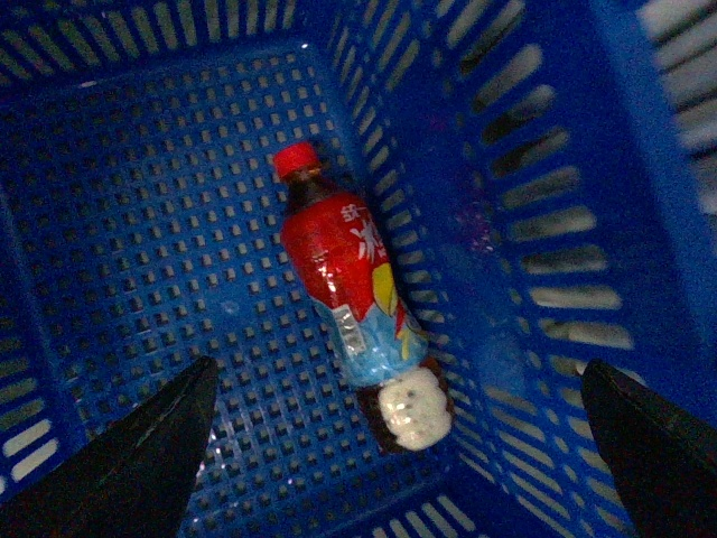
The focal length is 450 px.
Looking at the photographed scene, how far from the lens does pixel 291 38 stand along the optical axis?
1.150 ft

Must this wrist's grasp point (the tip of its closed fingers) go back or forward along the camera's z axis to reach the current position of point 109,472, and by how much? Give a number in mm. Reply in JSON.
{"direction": "back", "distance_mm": 35}

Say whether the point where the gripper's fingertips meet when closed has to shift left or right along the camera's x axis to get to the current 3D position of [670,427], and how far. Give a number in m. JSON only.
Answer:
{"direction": "right", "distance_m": 0.045}

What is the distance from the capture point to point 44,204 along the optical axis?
0.31 metres

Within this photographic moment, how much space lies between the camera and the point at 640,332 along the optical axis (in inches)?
6.34

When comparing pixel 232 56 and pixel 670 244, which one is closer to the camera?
pixel 670 244

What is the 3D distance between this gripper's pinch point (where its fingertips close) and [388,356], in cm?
20.3

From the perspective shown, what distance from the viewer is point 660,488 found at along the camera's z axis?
0.254ft

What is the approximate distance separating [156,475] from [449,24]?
0.703ft

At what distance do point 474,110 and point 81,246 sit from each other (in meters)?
0.28

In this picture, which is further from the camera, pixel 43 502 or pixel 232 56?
pixel 232 56

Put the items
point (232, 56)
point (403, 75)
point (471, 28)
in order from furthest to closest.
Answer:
point (232, 56) > point (403, 75) > point (471, 28)

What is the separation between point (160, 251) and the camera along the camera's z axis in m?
0.33

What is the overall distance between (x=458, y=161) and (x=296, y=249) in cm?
12.6

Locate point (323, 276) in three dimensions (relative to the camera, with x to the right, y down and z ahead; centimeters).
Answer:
(-2.4, 0.1, 30.0)

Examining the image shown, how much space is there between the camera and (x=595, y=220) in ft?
0.54

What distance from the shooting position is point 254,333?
0.34 meters

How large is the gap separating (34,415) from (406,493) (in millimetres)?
274

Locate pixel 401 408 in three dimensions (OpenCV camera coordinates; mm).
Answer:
(29, 91, 303)

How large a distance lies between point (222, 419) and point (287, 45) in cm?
29.6

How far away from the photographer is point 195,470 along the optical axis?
90 millimetres

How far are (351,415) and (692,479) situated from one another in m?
0.30

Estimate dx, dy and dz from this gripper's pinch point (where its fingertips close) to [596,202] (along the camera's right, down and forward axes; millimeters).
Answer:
(78, -49, 60)

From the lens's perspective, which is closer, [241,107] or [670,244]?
[670,244]

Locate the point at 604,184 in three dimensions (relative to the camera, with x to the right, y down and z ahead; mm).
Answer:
(85, -31, 154)

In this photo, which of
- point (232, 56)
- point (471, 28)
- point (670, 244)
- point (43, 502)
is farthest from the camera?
point (232, 56)

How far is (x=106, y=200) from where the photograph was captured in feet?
1.06
